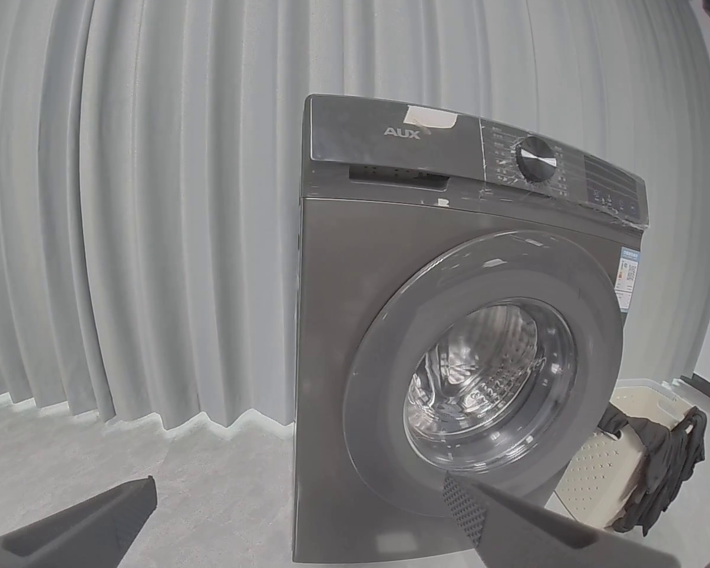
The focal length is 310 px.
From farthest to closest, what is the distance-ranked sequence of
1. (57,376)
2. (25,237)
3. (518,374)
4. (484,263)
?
1. (57,376)
2. (25,237)
3. (518,374)
4. (484,263)

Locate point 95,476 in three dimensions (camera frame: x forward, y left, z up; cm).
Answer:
(56.5, 72.4, -54.2)

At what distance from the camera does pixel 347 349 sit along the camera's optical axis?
395 mm

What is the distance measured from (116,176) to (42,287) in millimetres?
462

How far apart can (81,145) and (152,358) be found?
2.265 feet

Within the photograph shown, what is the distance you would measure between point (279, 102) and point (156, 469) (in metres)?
1.105

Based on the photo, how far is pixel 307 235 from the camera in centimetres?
35.9

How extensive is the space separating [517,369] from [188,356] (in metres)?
0.919

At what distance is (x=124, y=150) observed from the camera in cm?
69.8

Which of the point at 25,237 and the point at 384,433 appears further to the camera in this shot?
the point at 25,237

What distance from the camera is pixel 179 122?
0.749m

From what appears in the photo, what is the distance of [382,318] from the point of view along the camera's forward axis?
363mm

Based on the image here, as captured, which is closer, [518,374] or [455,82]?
[518,374]

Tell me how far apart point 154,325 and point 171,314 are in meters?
0.064

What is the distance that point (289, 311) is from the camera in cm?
88.8

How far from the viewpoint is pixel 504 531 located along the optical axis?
6.4 cm

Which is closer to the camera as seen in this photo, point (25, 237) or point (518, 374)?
point (518, 374)

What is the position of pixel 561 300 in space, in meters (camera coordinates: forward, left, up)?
(0.405, -0.295, -0.016)

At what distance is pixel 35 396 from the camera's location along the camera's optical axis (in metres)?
0.709

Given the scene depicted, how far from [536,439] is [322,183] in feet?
1.744

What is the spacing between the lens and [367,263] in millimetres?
377

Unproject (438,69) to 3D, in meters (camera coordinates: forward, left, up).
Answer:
(0.865, -0.279, 0.661)

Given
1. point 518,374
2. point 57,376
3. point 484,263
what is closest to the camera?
point 484,263
